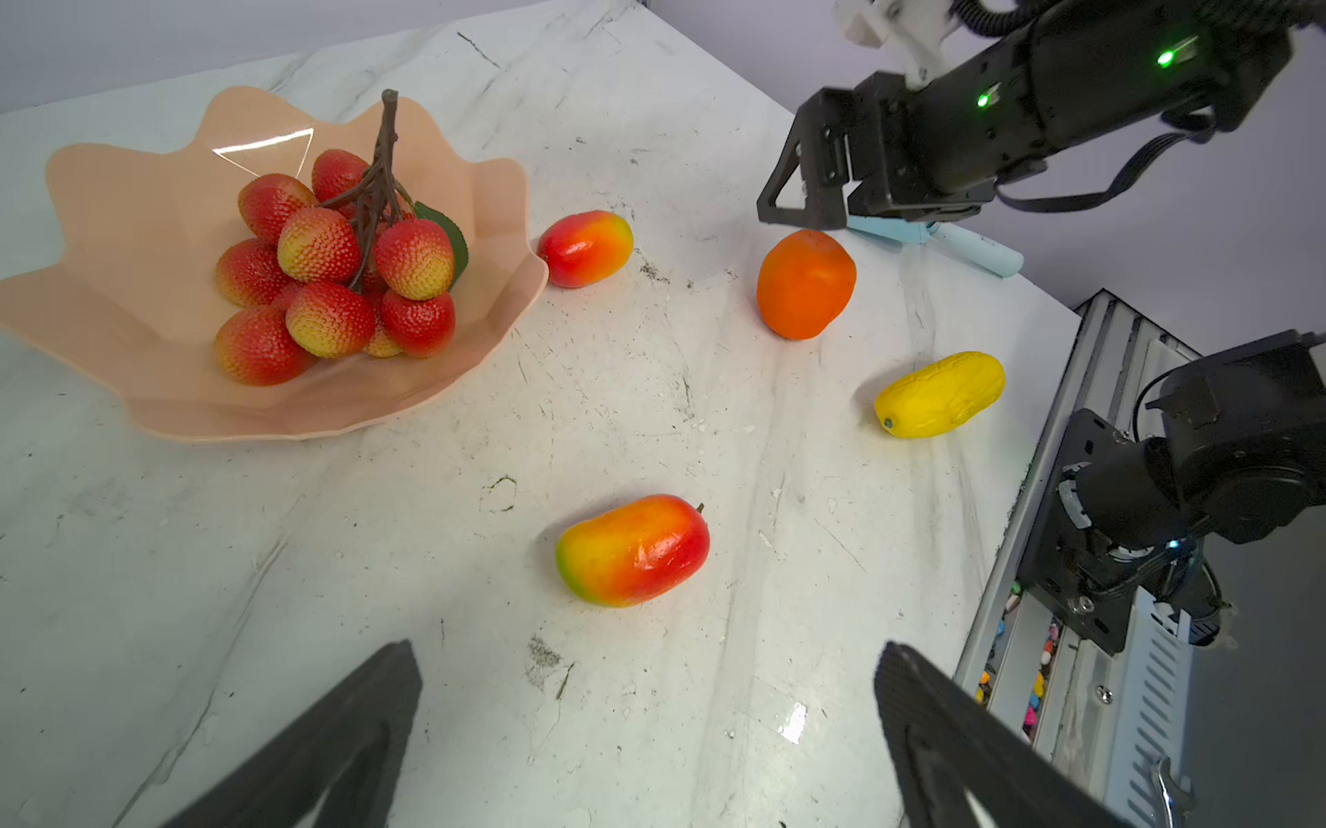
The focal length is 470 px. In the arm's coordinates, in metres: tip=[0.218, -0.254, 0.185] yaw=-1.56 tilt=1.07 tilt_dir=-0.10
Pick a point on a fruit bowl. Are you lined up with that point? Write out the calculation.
Fruit bowl: at (126, 308)
Where the gripper would land if it went straight down: (580, 719)
Error right in the picture ≈ -0.250 m
Error up in the picture ≈ 0.168 m
Picture right, in the arm's axes = (cos(yaw), sin(yaw)) = (cos(-1.56), sin(-1.56)) = (0.011, -1.000)
Picture up, in the arm's axes = (-sin(yaw), cos(yaw)) = (1.000, 0.011)
Move = error right * picture right + error up * picture up = -0.250 * (0.011, -1.000) + 0.168 * (1.000, 0.011) = (0.165, 0.252) m
Goal = tip + move = (0.218, -0.254) + (0.165, 0.252) = (0.383, -0.002) m
Length of the move = sqrt(0.165^2 + 0.252^2) = 0.301 m
Lined up (within 0.02 m)? 0.301 >= 0.02, so no
